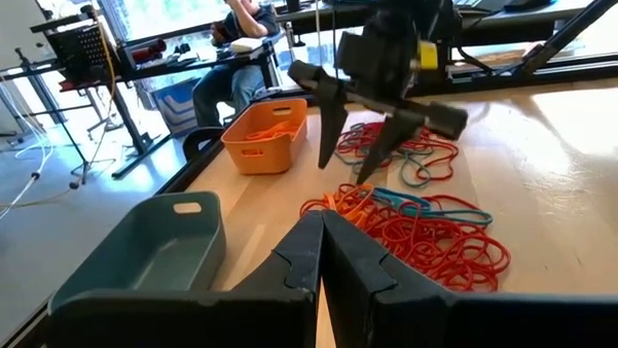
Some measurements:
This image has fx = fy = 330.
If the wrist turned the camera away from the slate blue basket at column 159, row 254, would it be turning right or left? Right
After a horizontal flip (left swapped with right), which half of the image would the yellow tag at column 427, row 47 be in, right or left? Left
